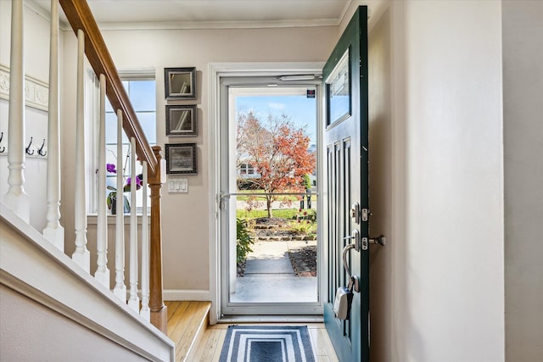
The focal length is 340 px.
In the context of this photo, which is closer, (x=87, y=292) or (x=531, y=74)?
(x=531, y=74)

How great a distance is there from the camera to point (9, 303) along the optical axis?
74 cm

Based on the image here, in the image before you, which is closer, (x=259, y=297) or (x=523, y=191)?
(x=523, y=191)

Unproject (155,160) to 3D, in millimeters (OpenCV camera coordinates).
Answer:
(-567, -100, 1662)

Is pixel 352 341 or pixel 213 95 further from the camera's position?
pixel 213 95

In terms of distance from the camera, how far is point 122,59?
281 centimetres

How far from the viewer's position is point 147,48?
2805 mm

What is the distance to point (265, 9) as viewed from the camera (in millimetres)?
2572

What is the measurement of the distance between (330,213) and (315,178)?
533 mm

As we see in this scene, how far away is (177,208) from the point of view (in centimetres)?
282

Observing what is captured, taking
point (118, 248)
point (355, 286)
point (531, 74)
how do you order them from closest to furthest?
1. point (531, 74)
2. point (118, 248)
3. point (355, 286)

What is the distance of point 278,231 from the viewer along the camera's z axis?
2.99 metres

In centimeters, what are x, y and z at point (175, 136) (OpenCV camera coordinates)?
(-79, -36, 278)

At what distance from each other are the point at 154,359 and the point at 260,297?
151 centimetres

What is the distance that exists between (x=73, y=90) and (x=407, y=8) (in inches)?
103

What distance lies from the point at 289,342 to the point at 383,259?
47.2 inches

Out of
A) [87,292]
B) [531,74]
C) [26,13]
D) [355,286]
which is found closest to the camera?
[531,74]

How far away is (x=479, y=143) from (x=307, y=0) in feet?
6.40

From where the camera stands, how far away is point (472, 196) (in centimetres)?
97

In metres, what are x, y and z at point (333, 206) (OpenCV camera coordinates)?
(0.44, 0.18, 2.41)

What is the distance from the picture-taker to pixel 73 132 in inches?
110

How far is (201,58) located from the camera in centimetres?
279

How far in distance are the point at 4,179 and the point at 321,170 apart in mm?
2247
